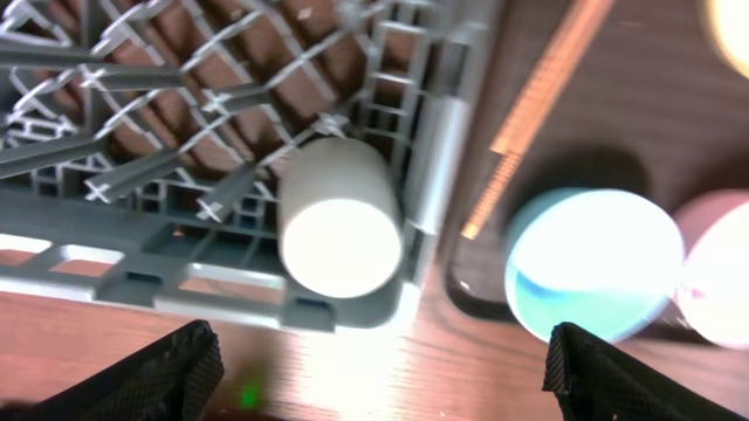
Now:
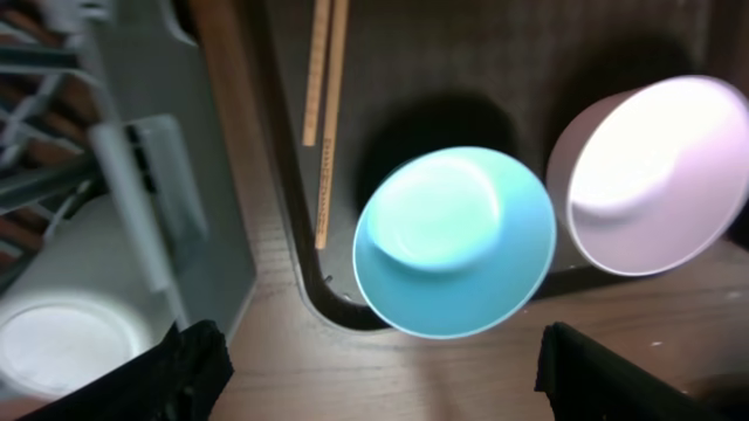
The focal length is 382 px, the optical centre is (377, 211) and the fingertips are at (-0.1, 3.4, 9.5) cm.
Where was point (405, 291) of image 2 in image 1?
[525, 297]
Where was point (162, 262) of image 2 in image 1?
[437, 210]
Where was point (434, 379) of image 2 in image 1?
[496, 377]
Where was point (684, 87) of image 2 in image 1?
out of view
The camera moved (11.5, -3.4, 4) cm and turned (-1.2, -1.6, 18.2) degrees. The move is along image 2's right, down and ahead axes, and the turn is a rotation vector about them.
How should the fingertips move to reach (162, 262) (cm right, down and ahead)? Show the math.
In image 1: (437, 210)
Lens distortion: small
Without the rotation = (437, 210) rotated by (1.2, 1.6, -18.2) degrees = (443, 182)
Shift in x = 443 - 162 = 281 px
Pixels from centre = 443 - 377 = 66 px
Depth = (focal length * move right - pixels from centre * move ahead) / shift = (382 * 11.5 - 66 * 4) / 281 = (4393 - 264) / 281 = 4129 / 281 = 14.7 cm
Right of the camera = (x - centre x) * depth / focal length = (162 - 377) * 14.7 / 382 = -8.3 cm
Down from the camera = (y - centre y) * depth / focal length = (262 - 211) * 14.7 / 382 = 2.0 cm
Offset = (right, down, depth) - fingertips = (-8.3, 2.0, 14.7) - (-0.1, 3.4, 9.5) = (-8.2, -1.4, 5.2) cm
If I closed now, would that point be between the fingertips? no
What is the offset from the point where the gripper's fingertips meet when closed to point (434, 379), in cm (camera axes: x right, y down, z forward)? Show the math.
In image 1: (496, 377)
Lens distortion: small
Without the rotation = (496, 377) rotated by (1.2, 1.6, -18.2) degrees = (552, 322)
Shift in x = 552 - 434 = 118 px
Pixels from centre = 552 - 377 = 175 px
Depth = (focal length * move right - pixels from centre * move ahead) / shift = (382 * 11.5 - 175 * 4) / 118 = (4393 - 700) / 118 = 3693 / 118 = 31.3 cm
Right of the camera = (x - centre x) * depth / focal length = (434 - 377) * 31.3 / 382 = 4.7 cm
Down from the camera = (y - centre y) * depth / focal length = (379 - 211) * 31.3 / 382 = 13.8 cm
Offset = (right, down, depth) - fingertips = (4.7, 13.8, 31.3) - (-0.1, 3.4, 9.5) = (4.8, 10.4, 21.8) cm
If I closed now, would that point be between the fingertips? no
